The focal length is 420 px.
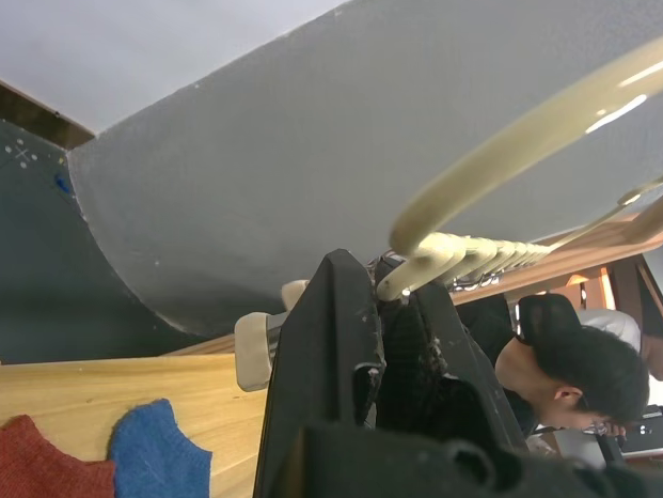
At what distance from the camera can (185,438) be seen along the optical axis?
31.5 centimetres

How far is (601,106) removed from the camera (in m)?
0.061

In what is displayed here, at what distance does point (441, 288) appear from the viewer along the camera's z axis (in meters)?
0.078

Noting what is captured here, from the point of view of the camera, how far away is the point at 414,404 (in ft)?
0.219

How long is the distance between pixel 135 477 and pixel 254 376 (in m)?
0.228

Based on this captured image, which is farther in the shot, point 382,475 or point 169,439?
point 169,439

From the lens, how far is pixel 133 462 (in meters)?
0.271

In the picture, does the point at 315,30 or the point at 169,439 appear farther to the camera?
the point at 315,30

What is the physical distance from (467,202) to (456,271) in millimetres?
22

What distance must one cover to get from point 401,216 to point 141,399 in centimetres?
30.5

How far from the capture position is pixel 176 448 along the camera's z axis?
303 millimetres

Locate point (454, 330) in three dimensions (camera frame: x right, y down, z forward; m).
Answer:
(0.020, 0.013, 0.069)

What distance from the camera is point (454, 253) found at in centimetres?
7.4

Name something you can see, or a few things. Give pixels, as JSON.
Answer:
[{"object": "person", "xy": [573, 376]}]

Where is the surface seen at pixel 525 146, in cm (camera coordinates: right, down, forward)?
(2.9, -1.5, 6.3)

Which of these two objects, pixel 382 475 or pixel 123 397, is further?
pixel 123 397

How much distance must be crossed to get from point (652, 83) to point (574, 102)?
0.039ft

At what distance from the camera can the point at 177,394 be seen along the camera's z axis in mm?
334
